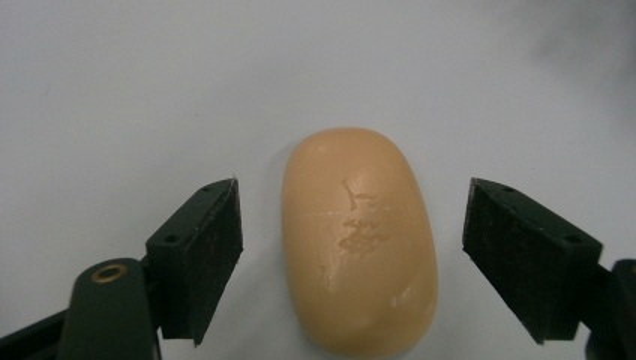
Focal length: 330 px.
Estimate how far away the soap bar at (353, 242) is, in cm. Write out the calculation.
Actual span: about 5.7 cm
Edge pixels: (283, 253), (430, 232)
Span in pixels = sqrt((430 - 283)^2 + (253 - 232)^2) = 148 px
Depth = focal length * actual span / span in pixels = 330 * 5.7 / 148 = 12.7 cm
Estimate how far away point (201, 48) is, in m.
0.19
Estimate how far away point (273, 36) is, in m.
0.20
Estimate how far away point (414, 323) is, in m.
0.11
